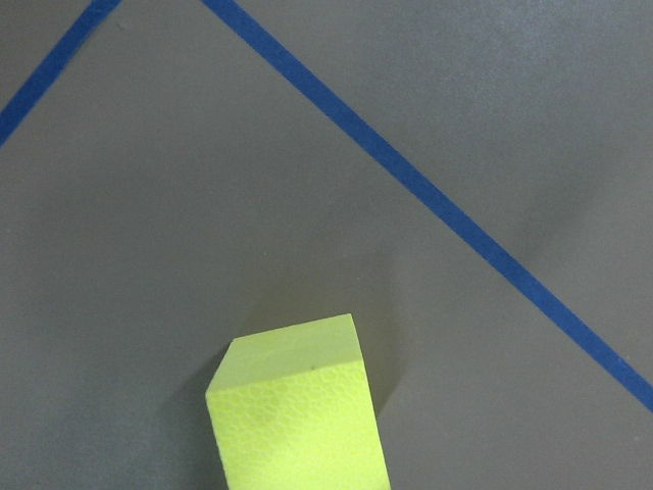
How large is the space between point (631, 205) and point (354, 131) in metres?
0.139

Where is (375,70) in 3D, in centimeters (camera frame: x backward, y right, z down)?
(-21.7, 2.3, -7.9)

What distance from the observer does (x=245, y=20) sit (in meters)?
0.213

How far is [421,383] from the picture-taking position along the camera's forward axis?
23.6 cm

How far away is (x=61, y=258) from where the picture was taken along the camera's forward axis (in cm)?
22.3

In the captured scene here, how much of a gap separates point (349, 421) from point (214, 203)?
0.116 metres

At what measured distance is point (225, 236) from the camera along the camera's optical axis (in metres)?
0.224

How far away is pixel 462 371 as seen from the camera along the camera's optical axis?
0.774ft

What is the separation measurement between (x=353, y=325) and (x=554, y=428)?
0.407 ft

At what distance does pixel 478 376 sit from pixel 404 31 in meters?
0.170

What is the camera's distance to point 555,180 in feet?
0.739

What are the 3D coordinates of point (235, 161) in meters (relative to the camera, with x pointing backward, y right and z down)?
(-0.220, -0.043, -0.038)

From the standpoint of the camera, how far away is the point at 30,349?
0.746ft

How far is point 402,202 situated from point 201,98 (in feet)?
0.346

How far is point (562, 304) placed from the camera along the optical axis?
233 millimetres

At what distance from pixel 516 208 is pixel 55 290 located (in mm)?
225

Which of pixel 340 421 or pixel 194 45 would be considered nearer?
pixel 340 421

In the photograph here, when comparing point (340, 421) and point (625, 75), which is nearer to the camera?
point (340, 421)

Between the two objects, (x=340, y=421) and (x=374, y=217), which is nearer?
(x=340, y=421)

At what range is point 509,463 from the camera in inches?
9.56

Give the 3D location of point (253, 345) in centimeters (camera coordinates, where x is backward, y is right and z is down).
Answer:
(-21.3, -3.3, 4.6)
